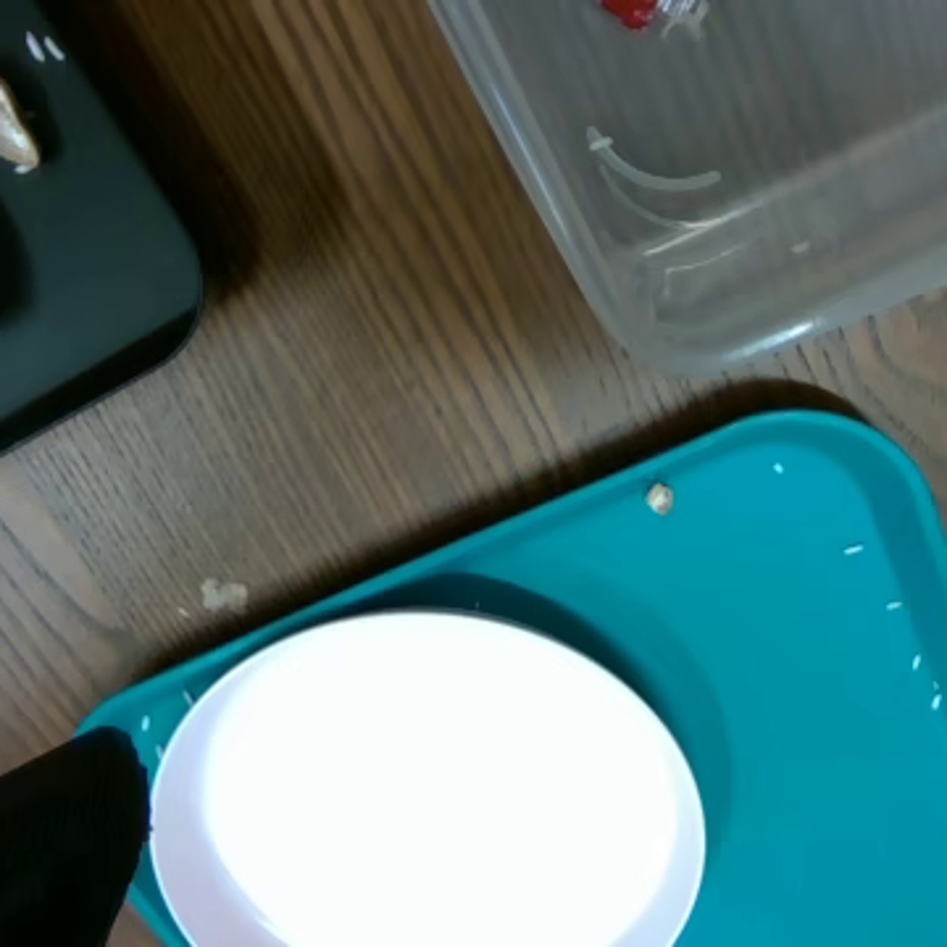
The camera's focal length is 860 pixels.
which direction should the robot hand go, and how much, to face the black tray at (69, 238) straight on
Use m.
Answer:
Left 0.137m, then up 0.027m
What is the depth value of the teal tray at (766, 603) in m?
Answer:
0.284m
The teal tray at (766, 603) sideways from the fingers: how far in m?
Answer:
Right 0.070m
Could you estimate how far the black tray at (69, 238) is from the camera in m?
Answer:
0.239m
